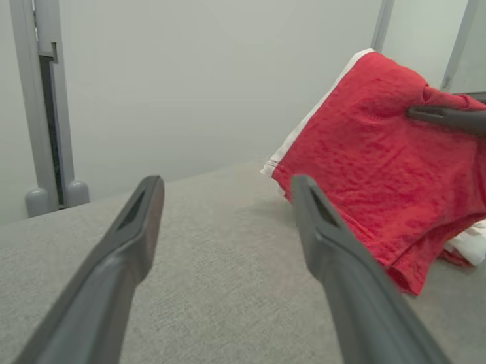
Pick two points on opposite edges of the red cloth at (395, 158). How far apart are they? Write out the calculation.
True span ≈ 16.7 cm
Edge pixels: (323, 101), (474, 221)
Apparent span = √((474 - 323)² + (221 - 101)²) = 193 px
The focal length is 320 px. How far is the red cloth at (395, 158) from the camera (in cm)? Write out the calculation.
Distance from the camera = focal length × true span / apparent span = 320 × 16.7 / 193 = 27.7 cm
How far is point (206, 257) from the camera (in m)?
0.27
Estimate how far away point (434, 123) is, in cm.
26.4
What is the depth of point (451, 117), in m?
0.25
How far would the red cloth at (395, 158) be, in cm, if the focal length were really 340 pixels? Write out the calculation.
Distance from the camera = focal length × true span / apparent span = 340 × 16.7 / 193 = 29.4 cm
